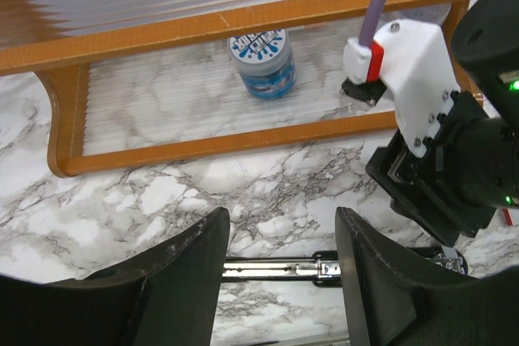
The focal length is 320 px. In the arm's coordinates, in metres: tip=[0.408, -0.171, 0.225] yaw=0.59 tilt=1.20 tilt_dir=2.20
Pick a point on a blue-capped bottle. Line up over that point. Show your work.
Blue-capped bottle: pixel (260, 50)
Going straight down, the gripper lands at: (308, 252)
Offset right in the image ≈ -0.041 m
Offset up in the image ≈ 0.192 m
Image right, in the arm's axes = (cos(yaw), sin(yaw)) = (cos(0.59), sin(0.59)) = (0.831, 0.556)
Image up, in the arm's axes = (-sin(yaw), cos(yaw)) = (-0.556, 0.831)
Move = offset right * image right + offset up * image up = -0.041 * (0.831, 0.556) + 0.192 * (-0.556, 0.831) = (-0.141, 0.137) m
Target = tip + move = (0.408, -0.171) + (-0.141, 0.137) = (0.267, -0.034) m
Length of the move = sqrt((-0.141)^2 + 0.137^2) = 0.197 m
Lined up before the move (within 0.02 m)? 0.197 >= 0.02, so no
